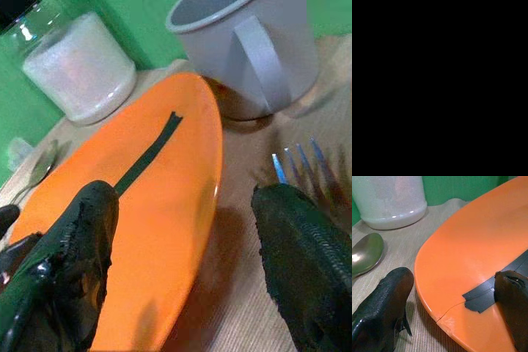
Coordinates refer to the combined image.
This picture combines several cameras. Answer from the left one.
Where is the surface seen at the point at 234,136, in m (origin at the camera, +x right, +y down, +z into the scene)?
(0.040, -0.027, 0.206)

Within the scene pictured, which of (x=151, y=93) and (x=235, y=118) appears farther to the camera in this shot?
(x=151, y=93)

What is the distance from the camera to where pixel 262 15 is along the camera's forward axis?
0.485 feet

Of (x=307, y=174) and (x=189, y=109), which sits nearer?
(x=307, y=174)

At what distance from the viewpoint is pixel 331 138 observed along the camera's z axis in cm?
15.9

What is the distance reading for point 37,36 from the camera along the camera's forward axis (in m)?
0.312

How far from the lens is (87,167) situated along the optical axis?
278mm

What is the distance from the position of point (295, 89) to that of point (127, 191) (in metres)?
0.132

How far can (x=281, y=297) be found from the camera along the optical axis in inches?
3.19

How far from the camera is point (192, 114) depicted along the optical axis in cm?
21.0

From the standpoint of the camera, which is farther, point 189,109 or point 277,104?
point 189,109

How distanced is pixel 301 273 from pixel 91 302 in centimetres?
4.9

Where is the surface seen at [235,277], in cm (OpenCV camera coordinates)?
(2.8, 4.9, 14.4)

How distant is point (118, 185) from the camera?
23.2cm

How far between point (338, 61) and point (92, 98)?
0.850 feet

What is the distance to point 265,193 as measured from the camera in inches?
3.54

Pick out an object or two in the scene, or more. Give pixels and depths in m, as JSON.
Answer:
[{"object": "fork", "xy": [315, 182], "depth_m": 0.147}]

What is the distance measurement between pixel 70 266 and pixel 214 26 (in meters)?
0.141
